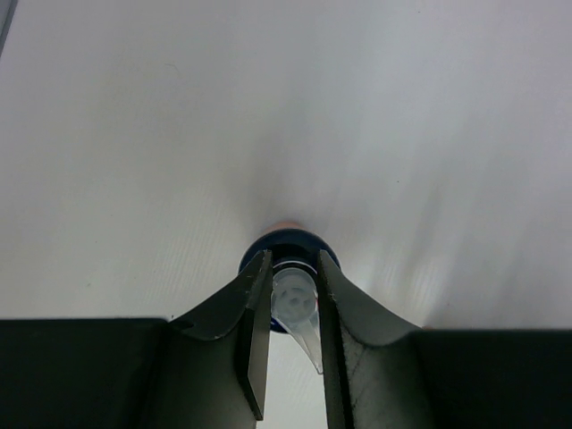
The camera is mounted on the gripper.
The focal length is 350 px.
<question>Depth reading at the spot at (375, 286) (centimeters)? Answer in JSON.</question>
<answer>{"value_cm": 31.7}</answer>
<question>The spot at (408, 125) further away than the spot at (319, 281)? Answer in JSON.</question>
<answer>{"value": true}</answer>
<question>Camera distance of the spot at (250, 225) (centimeters)? Answer in JSON.</question>
<answer>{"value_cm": 31.4}</answer>
<question>quick q: the spot at (365, 318) under 10cm from the cam? Answer in JSON.</question>
<answer>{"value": true}</answer>
